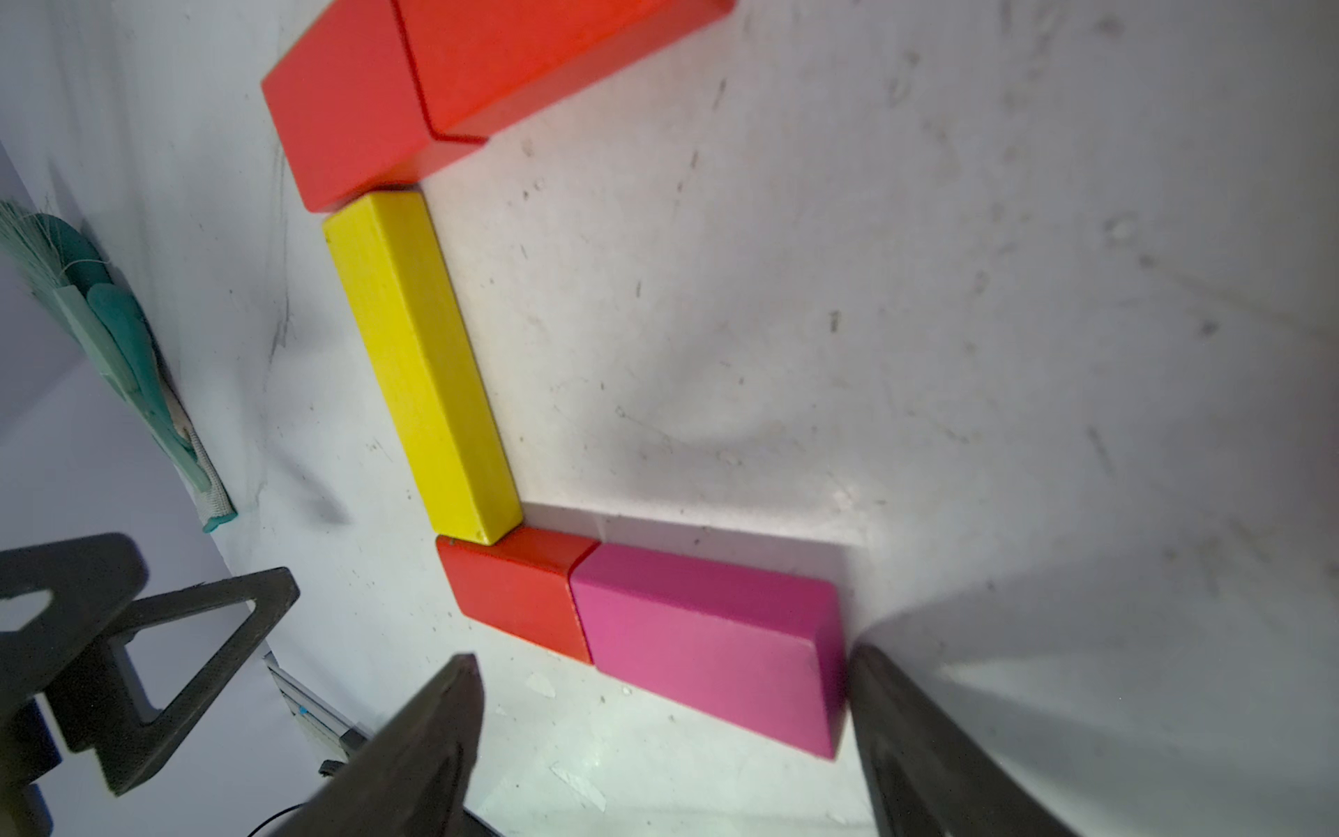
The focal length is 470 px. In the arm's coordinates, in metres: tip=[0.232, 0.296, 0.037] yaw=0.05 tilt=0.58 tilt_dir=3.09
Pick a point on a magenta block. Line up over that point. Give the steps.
Magenta block: at (722, 637)
Where the gripper would land: (685, 647)
Offset right in the image ~ 0.008 m
Offset up in the image ~ 0.008 m
Image right, in the arm's axes = (cos(yaw), sin(yaw)) = (cos(0.05), sin(0.05)) = (0.999, 0.050)
Image up, in the arm's axes = (-sin(yaw), cos(yaw)) = (-0.050, 0.999)
Move = offset right * image right + offset up * image up = 0.008 * (0.999, 0.050) + 0.008 * (-0.050, 0.999) = (0.008, 0.008) m
Goal = tip + move = (0.232, 0.296) + (0.008, 0.008) = (0.240, 0.304) m
Length of the move = sqrt(0.008**2 + 0.008**2) = 0.011 m
Lined up to begin with (within 0.02 m)? 0.011 < 0.02, so yes
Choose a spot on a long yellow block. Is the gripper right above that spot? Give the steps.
Long yellow block: at (379, 234)
Where the gripper would land: (685, 647)
Offset right in the image ~ -0.084 m
Offset up in the image ~ 0.076 m
Image right, in the arm's axes = (cos(yaw), sin(yaw)) = (cos(0.05), sin(0.05)) = (0.999, 0.050)
Image up, in the arm's axes = (-sin(yaw), cos(yaw)) = (-0.050, 0.999)
Move = offset right * image right + offset up * image up = -0.084 * (0.999, 0.050) + 0.076 * (-0.050, 0.999) = (-0.088, 0.072) m
Goal = tip + move = (0.232, 0.296) + (-0.088, 0.072) = (0.144, 0.368) m
Length of the move = sqrt((-0.088)**2 + 0.072**2) = 0.114 m
Lined up (within 0.02 m)? 0.114 >= 0.02, so no
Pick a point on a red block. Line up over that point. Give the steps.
Red block: at (509, 579)
Where the gripper would land: (685, 647)
Offset right in the image ~ -0.055 m
Offset up in the image ~ -0.008 m (measured in the arm's xy plane; from this camera angle, the point appears above the landing spot)
Image right, in the arm's axes = (cos(yaw), sin(yaw)) = (cos(0.05), sin(0.05)) = (0.999, 0.050)
Image up, in the arm's axes = (-sin(yaw), cos(yaw)) = (-0.050, 0.999)
Move = offset right * image right + offset up * image up = -0.055 * (0.999, 0.050) + (-0.008) * (-0.050, 0.999) = (-0.055, -0.011) m
Goal = tip + move = (0.232, 0.296) + (-0.055, -0.011) = (0.177, 0.285) m
Length of the move = sqrt((-0.055)**2 + (-0.011)**2) = 0.056 m
Lined up to begin with (within 0.02 m)? 0.056 >= 0.02, so no
